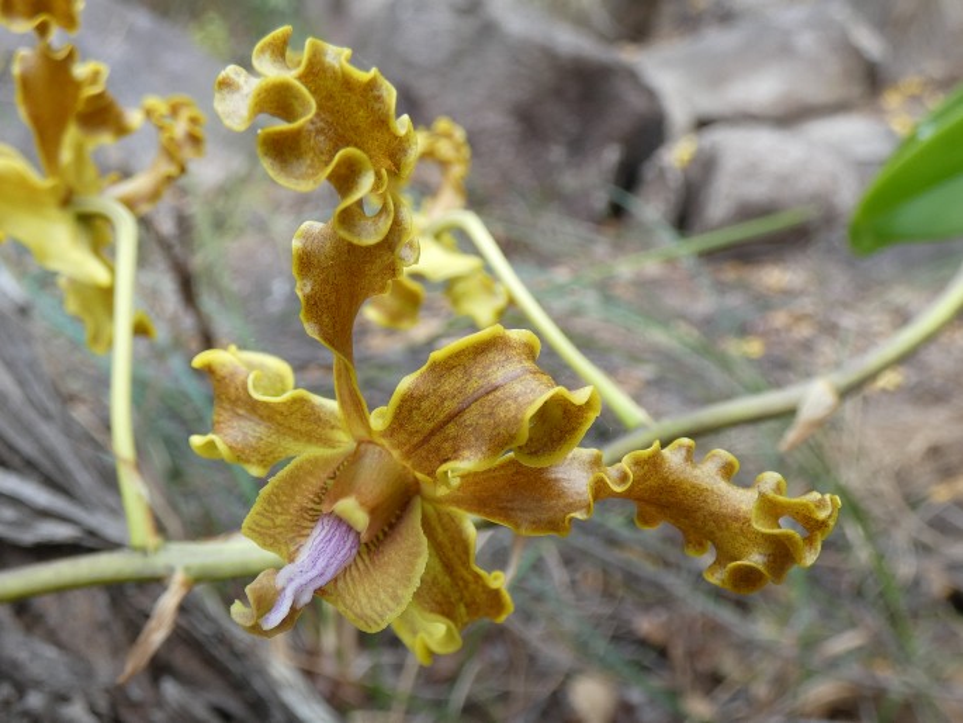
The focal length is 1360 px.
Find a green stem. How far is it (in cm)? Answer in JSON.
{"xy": [124, 370], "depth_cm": 15.2}
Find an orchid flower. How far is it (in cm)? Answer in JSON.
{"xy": [439, 418], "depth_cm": 12.1}
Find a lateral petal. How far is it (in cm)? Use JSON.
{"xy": [346, 276], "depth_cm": 11.5}
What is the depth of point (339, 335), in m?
0.120
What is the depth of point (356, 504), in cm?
12.6
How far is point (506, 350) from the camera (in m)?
0.115
